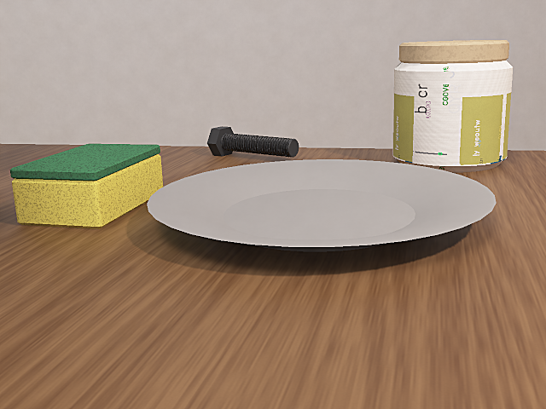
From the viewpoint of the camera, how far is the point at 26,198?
366 millimetres

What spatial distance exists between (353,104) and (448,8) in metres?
0.636

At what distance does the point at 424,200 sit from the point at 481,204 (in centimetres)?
4.4

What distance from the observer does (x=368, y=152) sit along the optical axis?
56.1cm

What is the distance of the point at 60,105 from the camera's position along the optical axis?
2.974m

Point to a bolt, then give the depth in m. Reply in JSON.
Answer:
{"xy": [247, 143], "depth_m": 0.544}

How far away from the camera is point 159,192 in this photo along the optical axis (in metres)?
0.375

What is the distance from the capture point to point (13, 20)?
2860 mm

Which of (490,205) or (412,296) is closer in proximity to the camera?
(412,296)

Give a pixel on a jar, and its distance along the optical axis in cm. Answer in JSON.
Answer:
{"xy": [452, 104], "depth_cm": 45.5}

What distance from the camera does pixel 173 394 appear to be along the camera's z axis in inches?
7.50

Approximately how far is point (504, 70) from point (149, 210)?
28.3cm

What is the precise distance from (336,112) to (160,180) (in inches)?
107.11

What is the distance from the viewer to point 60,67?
9.611ft

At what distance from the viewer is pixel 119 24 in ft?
9.516

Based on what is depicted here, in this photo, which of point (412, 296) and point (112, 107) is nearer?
point (412, 296)

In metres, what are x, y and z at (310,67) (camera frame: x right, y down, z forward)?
(0.179, -0.660, 3.022)

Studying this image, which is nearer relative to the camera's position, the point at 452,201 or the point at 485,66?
the point at 452,201

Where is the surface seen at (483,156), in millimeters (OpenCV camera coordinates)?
(156, -36, 466)
